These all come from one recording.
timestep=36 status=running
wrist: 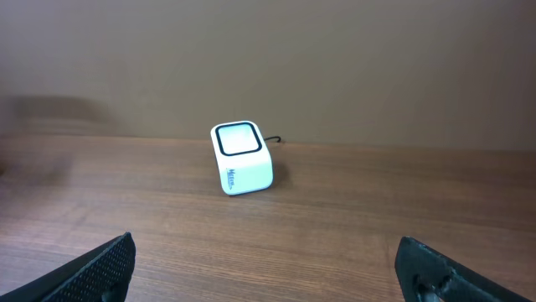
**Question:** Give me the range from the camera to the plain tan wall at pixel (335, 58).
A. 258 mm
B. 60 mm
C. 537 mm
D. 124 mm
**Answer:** C

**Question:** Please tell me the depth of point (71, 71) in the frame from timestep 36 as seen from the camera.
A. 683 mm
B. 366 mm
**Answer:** A

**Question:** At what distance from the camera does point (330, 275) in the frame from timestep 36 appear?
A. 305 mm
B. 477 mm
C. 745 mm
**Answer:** A

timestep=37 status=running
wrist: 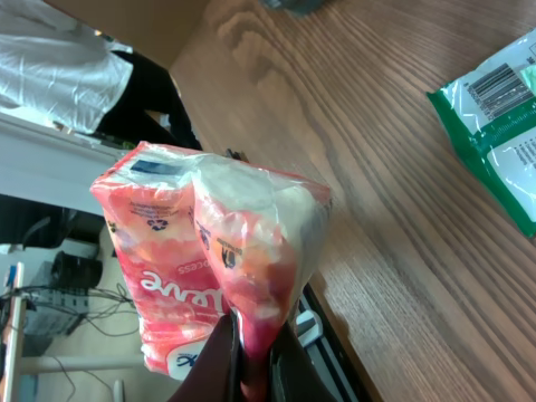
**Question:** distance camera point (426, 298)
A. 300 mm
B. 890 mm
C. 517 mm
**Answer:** A

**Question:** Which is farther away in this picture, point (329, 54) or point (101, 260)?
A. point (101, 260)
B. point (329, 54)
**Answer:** A

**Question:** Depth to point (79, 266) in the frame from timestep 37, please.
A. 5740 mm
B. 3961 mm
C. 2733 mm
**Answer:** C

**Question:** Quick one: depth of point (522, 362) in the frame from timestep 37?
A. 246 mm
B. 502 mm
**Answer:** A

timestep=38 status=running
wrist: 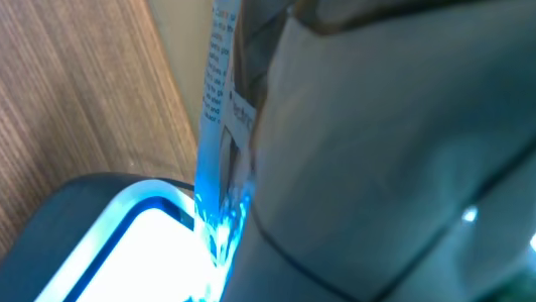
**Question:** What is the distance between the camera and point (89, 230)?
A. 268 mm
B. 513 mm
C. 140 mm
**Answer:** C

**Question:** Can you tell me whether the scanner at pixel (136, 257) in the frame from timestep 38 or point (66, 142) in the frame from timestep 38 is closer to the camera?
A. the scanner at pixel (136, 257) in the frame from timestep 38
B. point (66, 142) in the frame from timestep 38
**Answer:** A

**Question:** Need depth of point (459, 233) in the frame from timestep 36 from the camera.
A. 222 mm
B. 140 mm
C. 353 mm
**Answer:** C

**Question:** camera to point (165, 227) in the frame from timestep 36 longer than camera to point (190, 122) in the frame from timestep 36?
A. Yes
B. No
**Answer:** B

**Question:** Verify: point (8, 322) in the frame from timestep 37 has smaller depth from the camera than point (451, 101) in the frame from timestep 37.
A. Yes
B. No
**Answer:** B

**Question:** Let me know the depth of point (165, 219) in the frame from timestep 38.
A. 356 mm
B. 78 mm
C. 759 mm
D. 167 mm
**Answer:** D

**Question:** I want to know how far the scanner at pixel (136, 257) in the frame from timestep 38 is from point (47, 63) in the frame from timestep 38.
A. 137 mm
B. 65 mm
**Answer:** A

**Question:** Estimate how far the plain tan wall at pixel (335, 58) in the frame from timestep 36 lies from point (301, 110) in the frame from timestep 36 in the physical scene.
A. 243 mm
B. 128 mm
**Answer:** B

